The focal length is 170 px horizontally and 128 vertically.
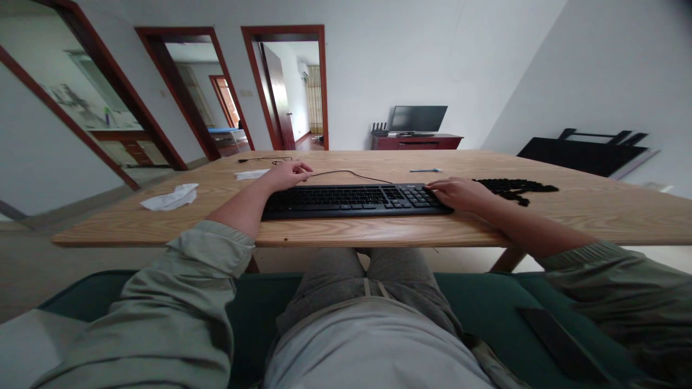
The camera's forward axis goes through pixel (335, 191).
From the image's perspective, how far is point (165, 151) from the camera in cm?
221.5

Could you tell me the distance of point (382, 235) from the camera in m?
0.294

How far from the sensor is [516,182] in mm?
483

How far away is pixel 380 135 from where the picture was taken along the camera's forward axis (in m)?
2.327

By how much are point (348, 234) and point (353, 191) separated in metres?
0.155

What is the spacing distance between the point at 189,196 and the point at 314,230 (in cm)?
36.0

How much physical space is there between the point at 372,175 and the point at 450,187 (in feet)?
0.812

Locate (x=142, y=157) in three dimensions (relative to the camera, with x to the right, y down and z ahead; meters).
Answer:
(-2.974, -0.702, 2.568)

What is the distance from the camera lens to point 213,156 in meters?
3.050

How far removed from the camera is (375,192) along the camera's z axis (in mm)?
412

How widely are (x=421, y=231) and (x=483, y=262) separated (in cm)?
104.0

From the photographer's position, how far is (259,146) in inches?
108.96

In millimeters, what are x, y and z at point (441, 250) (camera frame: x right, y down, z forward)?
(680, 495, 1069)

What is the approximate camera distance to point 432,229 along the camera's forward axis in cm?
30.6

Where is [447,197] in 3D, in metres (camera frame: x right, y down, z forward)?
(0.229, 0.015, 0.341)

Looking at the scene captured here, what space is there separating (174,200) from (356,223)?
0.439 meters

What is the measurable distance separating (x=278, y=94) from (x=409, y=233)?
124.64 inches

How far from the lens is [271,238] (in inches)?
11.54
